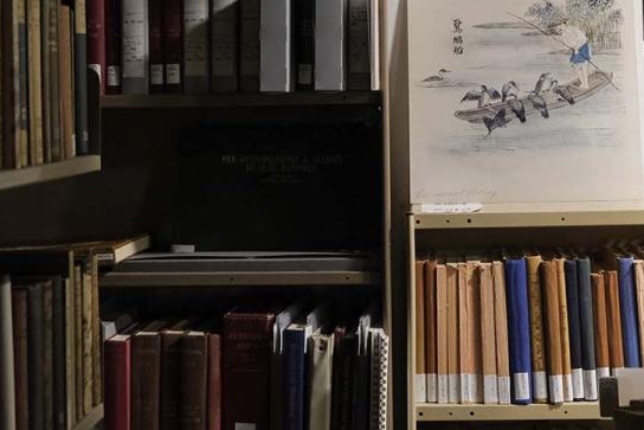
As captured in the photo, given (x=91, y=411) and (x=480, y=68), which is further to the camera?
(x=480, y=68)

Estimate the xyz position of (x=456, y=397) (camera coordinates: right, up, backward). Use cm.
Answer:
(31, -42, -222)

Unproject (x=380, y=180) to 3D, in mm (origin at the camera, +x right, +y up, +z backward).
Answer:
(138, 82, -2220)

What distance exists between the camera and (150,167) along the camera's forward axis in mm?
2510

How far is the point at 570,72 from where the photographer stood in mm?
2388

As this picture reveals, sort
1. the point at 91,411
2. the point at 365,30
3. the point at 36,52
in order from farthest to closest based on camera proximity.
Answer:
the point at 365,30 > the point at 91,411 > the point at 36,52

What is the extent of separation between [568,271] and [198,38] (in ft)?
3.29

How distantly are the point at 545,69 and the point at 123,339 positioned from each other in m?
1.22

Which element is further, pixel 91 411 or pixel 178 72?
pixel 178 72

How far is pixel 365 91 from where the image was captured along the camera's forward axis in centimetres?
210

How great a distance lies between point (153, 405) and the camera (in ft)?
7.04

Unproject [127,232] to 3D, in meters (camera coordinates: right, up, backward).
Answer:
(-0.51, -0.04, -2.53)

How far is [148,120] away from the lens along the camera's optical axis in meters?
2.50

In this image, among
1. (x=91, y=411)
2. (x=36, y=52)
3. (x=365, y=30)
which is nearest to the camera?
(x=36, y=52)

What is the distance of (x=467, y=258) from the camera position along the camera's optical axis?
2.33m

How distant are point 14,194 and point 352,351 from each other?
3.44 ft

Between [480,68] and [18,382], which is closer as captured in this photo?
[18,382]

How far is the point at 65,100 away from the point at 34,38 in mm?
144

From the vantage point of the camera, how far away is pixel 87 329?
5.08ft

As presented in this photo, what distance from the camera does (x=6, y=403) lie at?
123 cm

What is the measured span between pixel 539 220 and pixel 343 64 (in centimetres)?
58

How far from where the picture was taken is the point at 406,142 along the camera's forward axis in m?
2.50

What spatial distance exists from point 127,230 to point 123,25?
0.60 metres
